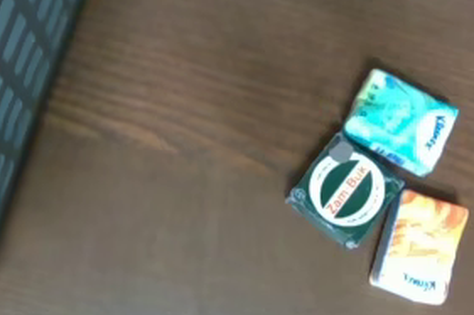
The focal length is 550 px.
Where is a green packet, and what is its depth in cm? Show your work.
Position in the image: (344, 192)
Edges: (319, 226), (372, 158)
Span in the image = sqrt((372 - 319)^2 + (226 - 158)^2) = 86 px
True span: about 6.3 cm
Depth = focal length * true span / span in the image = 550 * 6.3 / 86 = 40.3 cm
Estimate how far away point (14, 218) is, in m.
0.406
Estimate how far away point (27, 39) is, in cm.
32.4
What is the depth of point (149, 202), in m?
0.414
